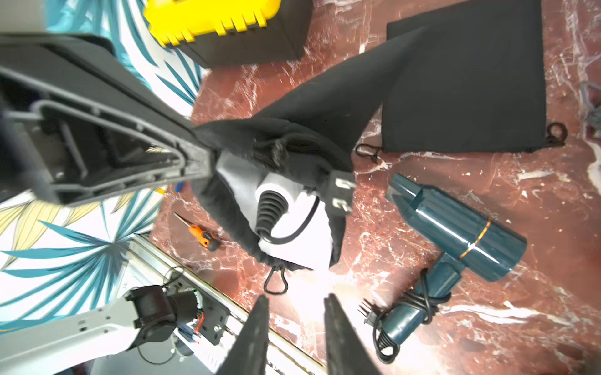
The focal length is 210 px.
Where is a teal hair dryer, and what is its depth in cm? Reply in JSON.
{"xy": [479, 245], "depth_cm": 24.6}
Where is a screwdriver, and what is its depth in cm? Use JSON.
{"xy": [207, 240], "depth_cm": 47.6}
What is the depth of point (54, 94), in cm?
7.9
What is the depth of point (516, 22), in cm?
31.6
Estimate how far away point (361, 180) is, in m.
0.383
